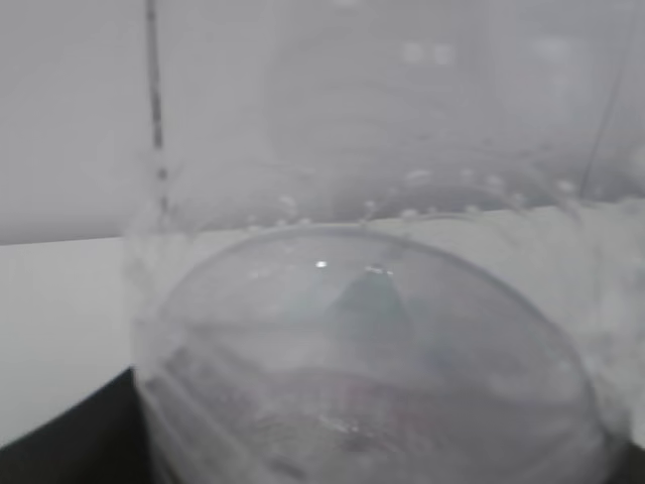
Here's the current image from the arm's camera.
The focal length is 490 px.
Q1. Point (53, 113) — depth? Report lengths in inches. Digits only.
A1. 12

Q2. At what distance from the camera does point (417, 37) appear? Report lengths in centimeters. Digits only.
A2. 35

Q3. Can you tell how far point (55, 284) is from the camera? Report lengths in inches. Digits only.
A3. 11

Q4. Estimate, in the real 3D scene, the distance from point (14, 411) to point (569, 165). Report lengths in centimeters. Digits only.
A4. 45

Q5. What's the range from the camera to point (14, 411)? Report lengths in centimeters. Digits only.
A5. 21

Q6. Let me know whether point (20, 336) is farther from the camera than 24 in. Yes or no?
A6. No.

